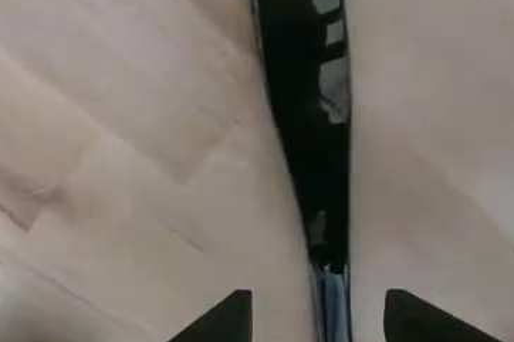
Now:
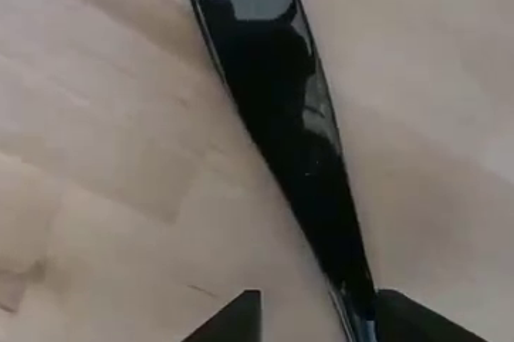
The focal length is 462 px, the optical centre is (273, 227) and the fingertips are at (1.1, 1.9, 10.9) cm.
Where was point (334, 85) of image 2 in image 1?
[356, 86]
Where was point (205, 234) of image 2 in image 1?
[211, 199]
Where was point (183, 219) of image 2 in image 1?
[196, 181]
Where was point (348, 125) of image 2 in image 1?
[360, 127]
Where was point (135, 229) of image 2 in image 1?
[151, 180]
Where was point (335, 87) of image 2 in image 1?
[357, 88]
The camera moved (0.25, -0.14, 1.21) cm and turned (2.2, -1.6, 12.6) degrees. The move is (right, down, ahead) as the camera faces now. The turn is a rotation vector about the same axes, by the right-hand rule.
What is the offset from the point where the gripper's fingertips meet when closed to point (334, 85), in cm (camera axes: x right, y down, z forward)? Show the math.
In image 1: (356, 86)
Lens distortion: small
Without the rotation = (356, 86) rotated by (-2.2, 1.6, -12.6) degrees = (338, 89)
Disparity in x = 338 - 334 = 4 px, too small to triangulate
Depth by eye ≈ 10.1 cm
Right of the camera = (x - centre x) × depth / focal length = (334 - 273) × 10.1 / 462 = 1.3 cm
Down from the camera = (y - centre y) × depth / focal length = (85 - 227) × 10.1 / 462 = -3.1 cm
From the fingertips = (right, down, depth) - fingertips = (1.3, -3.1, 10.1) - (1.1, 1.9, 10.9) = (0.2, -5.0, -0.8) cm
Is that point where the fingertips would close? no
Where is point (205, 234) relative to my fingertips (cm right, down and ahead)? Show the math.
In image 1: (211, 199)
Lens distortion: small
Without the rotation = (211, 199) rotated by (-2.2, 1.6, -12.6) degrees = (221, 229)
Disparity in x = 221 - 205 = 16 px
Pixels from centre = 221 - 273 = -52 px
Depth = (focal length × move right - pixels from centre × move ahead) / disparity = (462 × 0.25 - (-52) × 1.21) / 16 = (115.5 - (-62.92)) / 16 = 178.42 / 16 = 11.2 cm
Right of the camera = (x - centre x) × depth / focal length = (205 - 273) × 11.2 / 462 = -1.6 cm
Down from the camera = (y - centre y) × depth / focal length = (234 - 227) × 11.2 / 462 = 0.2 cm
From the fingertips = (right, down, depth) - fingertips = (-1.6, 0.2, 11.2) - (1.1, 1.9, 10.9) = (-2.7, -1.7, 0.3) cm
Is that point where the fingertips would close? maybe
